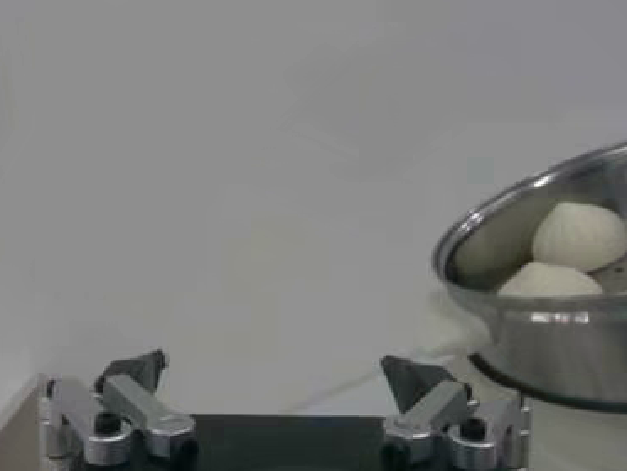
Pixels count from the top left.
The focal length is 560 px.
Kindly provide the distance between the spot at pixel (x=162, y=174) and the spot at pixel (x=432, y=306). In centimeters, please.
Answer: 41.6 centimeters or so.
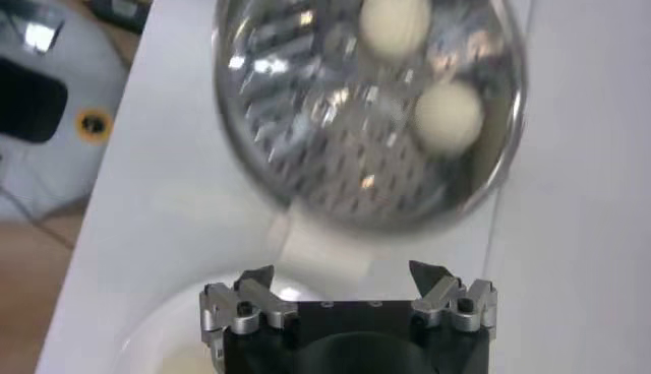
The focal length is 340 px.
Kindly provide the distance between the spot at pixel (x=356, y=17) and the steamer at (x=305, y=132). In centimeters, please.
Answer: 14.0 centimeters or so.
